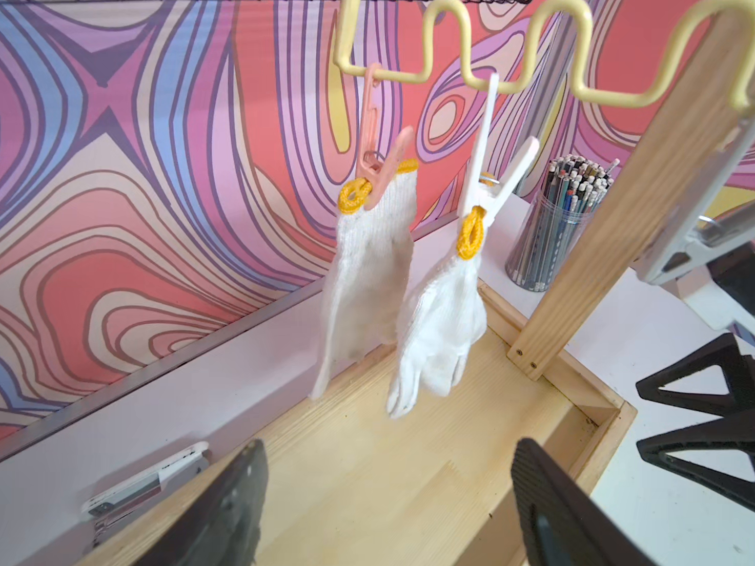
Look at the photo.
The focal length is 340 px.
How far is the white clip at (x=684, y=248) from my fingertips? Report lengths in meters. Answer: ~0.218 m
